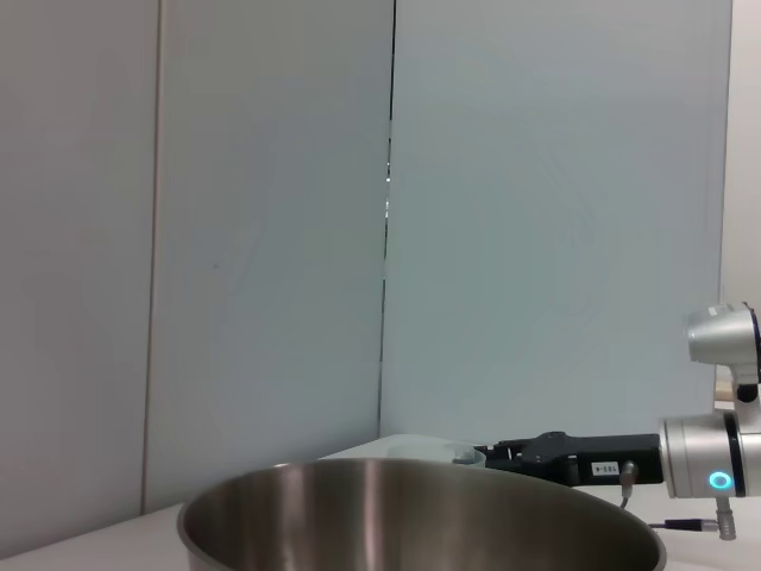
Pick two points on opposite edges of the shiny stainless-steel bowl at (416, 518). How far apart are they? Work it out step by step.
Physical size ≈ 22.0 cm
Edges: (178, 514), (631, 514)
Size in the image = 631 − 178 = 453 px
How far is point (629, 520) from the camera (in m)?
0.360
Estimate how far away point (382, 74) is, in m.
0.906
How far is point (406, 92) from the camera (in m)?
0.923
